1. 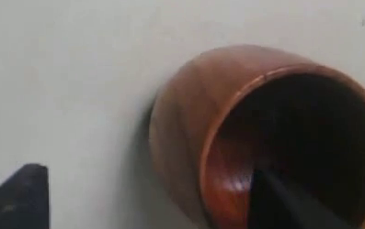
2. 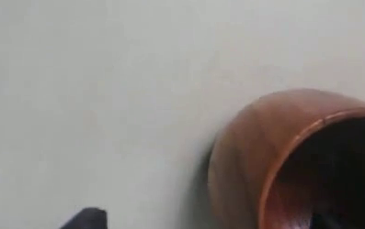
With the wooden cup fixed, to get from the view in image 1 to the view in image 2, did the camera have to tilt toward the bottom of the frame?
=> no
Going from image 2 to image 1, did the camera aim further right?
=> yes
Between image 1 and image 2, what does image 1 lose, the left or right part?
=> left
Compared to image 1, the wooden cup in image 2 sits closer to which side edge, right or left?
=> right
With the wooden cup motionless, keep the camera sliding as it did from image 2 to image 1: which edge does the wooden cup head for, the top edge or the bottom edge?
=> the top edge
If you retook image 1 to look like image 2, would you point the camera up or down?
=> up
